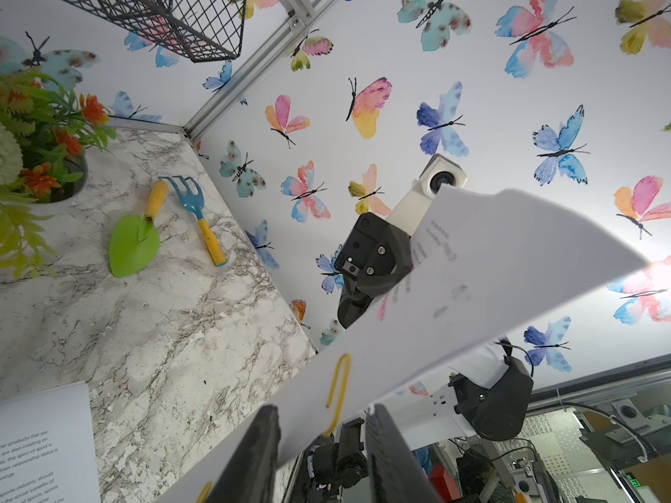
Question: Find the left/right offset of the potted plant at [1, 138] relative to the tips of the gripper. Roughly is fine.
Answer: left by 26 cm

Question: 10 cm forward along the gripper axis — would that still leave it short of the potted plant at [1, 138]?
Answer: yep

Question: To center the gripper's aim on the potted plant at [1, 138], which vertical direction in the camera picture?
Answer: up

